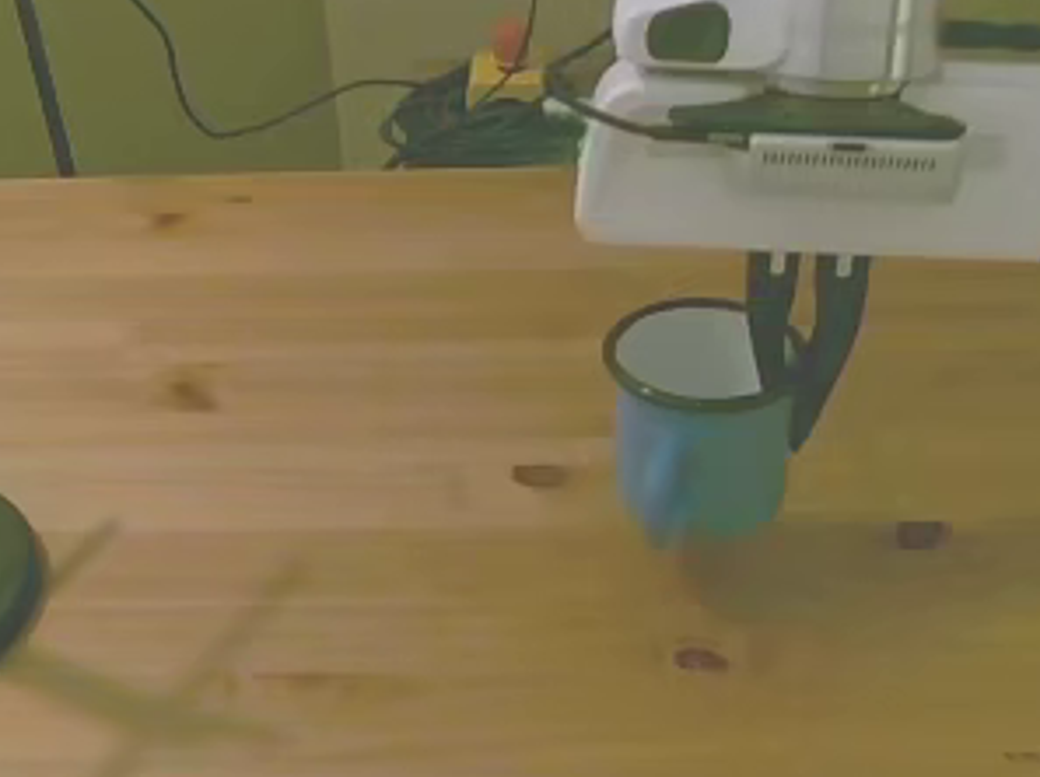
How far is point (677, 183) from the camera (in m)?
0.56
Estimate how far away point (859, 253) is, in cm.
57.4
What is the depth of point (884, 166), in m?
0.55
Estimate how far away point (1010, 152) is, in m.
0.54
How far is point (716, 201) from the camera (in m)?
0.56
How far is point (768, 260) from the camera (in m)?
0.58
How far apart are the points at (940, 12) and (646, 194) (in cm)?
13.3
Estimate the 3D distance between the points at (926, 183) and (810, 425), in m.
0.12
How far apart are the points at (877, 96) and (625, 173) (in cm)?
10.3
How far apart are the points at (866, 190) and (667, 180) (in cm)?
8.0
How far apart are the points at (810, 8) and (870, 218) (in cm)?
9.9
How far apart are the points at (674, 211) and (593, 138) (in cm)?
4.7
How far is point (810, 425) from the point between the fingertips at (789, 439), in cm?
1.9
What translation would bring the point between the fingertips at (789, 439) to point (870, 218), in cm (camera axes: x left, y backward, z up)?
-1.9, 6.1, 9.7
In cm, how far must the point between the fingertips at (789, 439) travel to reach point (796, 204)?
12.0
